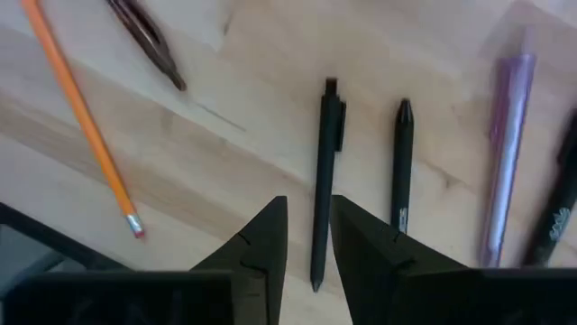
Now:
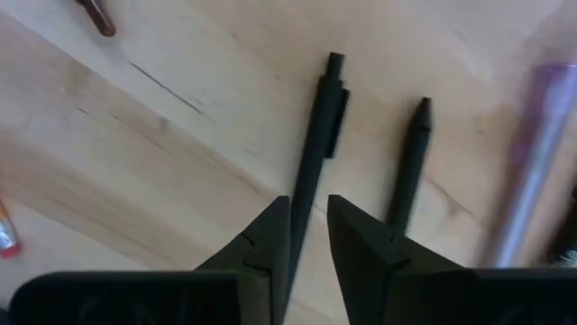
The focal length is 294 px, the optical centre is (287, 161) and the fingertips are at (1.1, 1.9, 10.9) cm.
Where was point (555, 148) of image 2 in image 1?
[523, 121]
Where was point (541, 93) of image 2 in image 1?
[506, 80]
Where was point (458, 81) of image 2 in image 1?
[433, 83]
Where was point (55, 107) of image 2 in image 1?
[156, 140]
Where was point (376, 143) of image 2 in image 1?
[372, 137]
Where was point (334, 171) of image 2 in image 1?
[344, 160]
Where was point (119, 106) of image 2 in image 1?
[194, 134]
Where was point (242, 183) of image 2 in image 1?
[279, 176]
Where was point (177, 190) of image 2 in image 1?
[237, 185]
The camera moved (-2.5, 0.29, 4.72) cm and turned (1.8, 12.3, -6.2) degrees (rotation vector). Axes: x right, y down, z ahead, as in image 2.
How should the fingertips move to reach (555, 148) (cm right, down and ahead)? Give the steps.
Match in image 1: (523, 121)
Lens distortion: small
Without the rotation = (523, 121) rotated by (-1.8, -12.3, 6.2) degrees = (435, 154)
Parallax in x = 435 - 555 = -120 px
Pixels from centre = 435 - 287 = 148 px
Depth = (focal length · move right - pixels from centre · move ahead) / parallax = (294 · (-2.5) - 148 · 4.72) / (-120) = (-735 - 698.56) / (-120) = -1433.56 / (-120) = 11.9 cm
Right of the camera ≈ 11.0 cm
Down from the camera ≈ -0.5 cm
From the fingertips = (right, down, depth) - fingertips = (11.0, -0.5, 11.9) - (1.1, 1.9, 10.9) = (9.9, -2.4, 1.0) cm
Between the fingers? no
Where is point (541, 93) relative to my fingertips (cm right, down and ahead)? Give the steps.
Match in image 1: (506, 80)
Lens distortion: small
Without the rotation = (506, 80) rotated by (-1.8, -12.3, 6.2) degrees = (425, 117)
Parallax in x = 425 - 541 = -116 px
Pixels from centre = 425 - 287 = 138 px
Depth = (focal length · move right - pixels from centre · move ahead) / parallax = (294 · (-2.5) - 138 · 4.72) / (-116) = (-735 - 651.36) / (-116) = -1386.36 / (-116) = 12.0 cm
Right of the camera = (x - centre x) · depth / focal length = (541 - 287) · 12.0 / 294 = 10.4 cm
Down from the camera = (y - centre y) · depth / focal length = (93 - 161) · 12.0 / 294 = -2.8 cm
From the fingertips = (right, down, depth) - fingertips = (10.4, -2.8, 12.0) - (1.1, 1.9, 10.9) = (9.3, -4.7, 1.1) cm
Between the fingers? no
